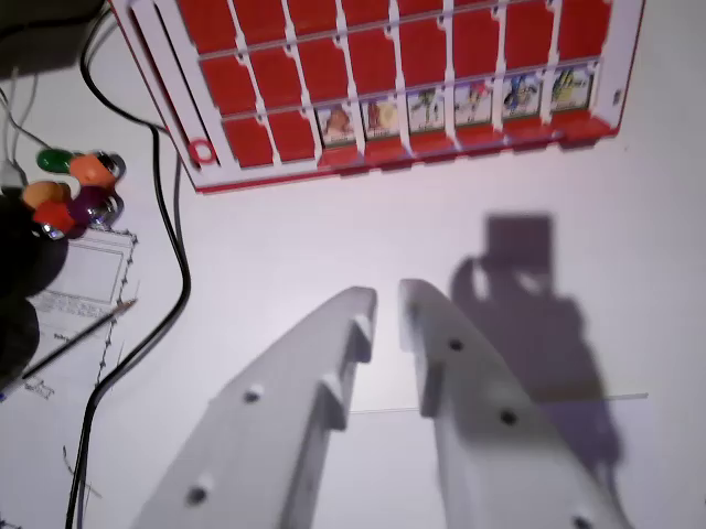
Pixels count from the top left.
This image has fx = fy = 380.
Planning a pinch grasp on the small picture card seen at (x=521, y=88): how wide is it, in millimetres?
25 millimetres
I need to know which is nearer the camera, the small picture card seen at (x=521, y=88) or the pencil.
The small picture card
